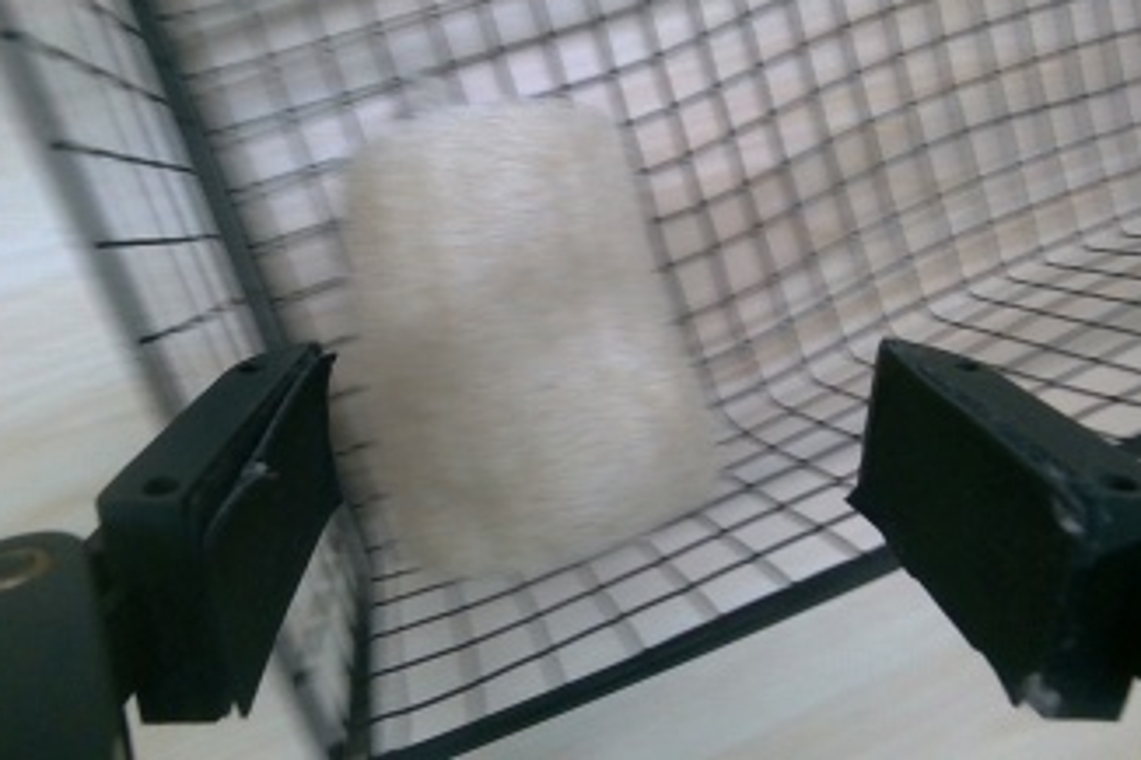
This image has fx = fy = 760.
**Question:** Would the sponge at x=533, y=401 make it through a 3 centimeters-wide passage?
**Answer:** No.

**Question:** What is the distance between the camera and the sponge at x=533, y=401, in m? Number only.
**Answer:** 0.126

